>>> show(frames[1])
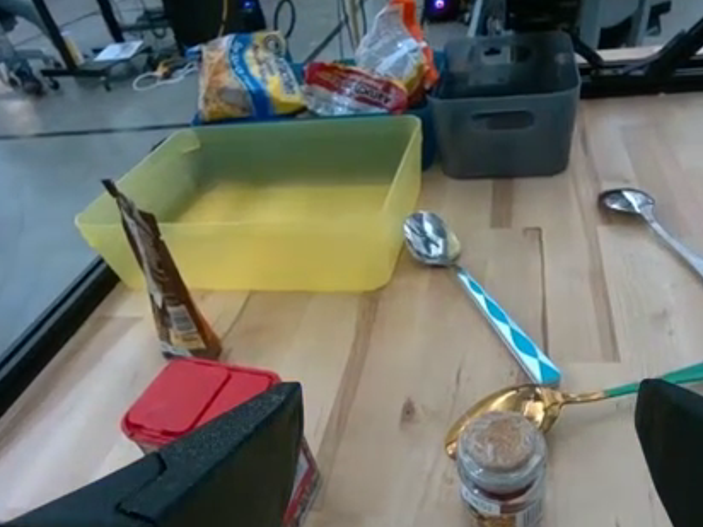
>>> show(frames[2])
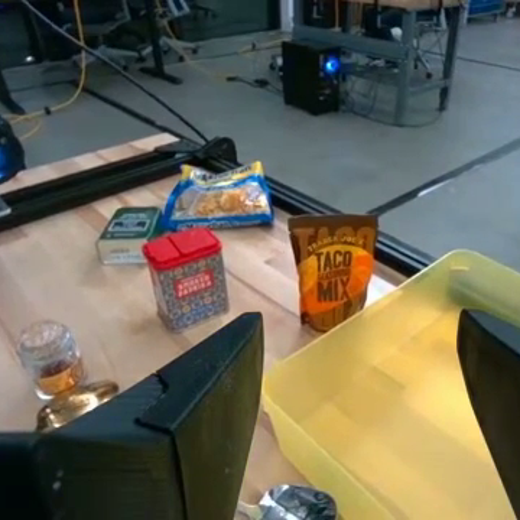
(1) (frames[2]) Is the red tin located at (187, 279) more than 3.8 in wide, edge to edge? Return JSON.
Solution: {"answer": false}
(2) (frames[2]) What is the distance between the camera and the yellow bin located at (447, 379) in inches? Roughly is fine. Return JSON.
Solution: {"answer_in": 16}
